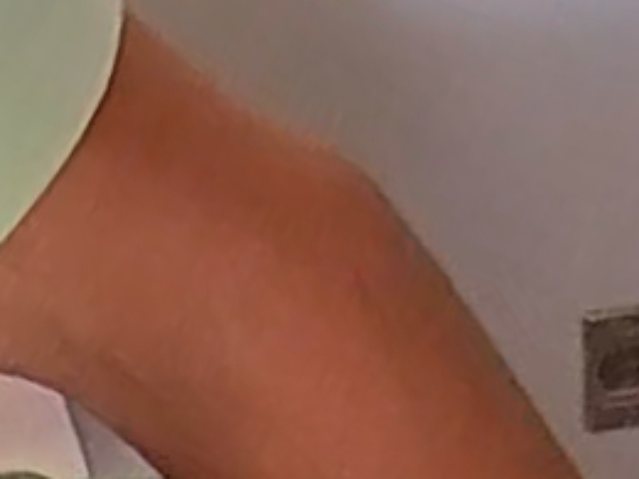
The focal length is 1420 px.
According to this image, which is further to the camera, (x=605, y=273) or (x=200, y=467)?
(x=605, y=273)

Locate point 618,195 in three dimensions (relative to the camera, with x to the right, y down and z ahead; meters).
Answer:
(0.126, -0.019, 0.595)

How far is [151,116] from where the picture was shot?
245 mm

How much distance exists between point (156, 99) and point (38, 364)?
49mm

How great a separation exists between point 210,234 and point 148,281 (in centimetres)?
1.3

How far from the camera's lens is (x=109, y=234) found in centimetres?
23.7

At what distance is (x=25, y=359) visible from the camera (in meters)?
0.247

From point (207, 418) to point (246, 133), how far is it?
0.052m

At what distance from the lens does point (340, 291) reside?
24.3 centimetres

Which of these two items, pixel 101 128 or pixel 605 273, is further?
pixel 605 273

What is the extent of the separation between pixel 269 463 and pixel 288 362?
0.68 inches

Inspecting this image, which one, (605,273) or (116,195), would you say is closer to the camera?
(116,195)

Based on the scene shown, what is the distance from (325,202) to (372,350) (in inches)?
1.12

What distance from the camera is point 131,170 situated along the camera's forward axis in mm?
238

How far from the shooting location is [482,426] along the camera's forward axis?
0.250 meters

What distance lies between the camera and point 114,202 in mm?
237

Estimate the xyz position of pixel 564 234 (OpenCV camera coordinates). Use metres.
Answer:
(0.109, -0.002, 0.627)

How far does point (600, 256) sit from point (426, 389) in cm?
39.8

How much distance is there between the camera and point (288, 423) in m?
0.240

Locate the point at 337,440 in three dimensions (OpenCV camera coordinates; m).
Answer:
(0.003, 0.034, 0.240)

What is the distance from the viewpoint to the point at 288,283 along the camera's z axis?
24.2cm
